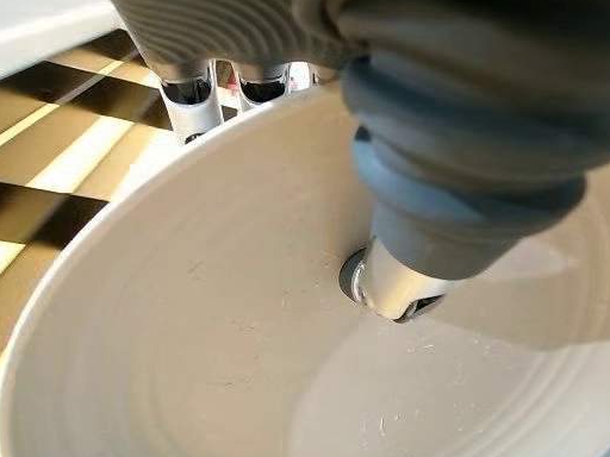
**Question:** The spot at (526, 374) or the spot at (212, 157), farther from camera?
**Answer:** the spot at (526, 374)

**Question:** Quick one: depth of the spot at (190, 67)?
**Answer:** approximately 10.3 cm

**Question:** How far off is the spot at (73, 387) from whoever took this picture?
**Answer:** approximately 10.2 cm

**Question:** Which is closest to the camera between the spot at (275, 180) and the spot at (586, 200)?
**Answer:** the spot at (275, 180)

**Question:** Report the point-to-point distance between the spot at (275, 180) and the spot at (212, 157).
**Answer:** approximately 1.9 cm

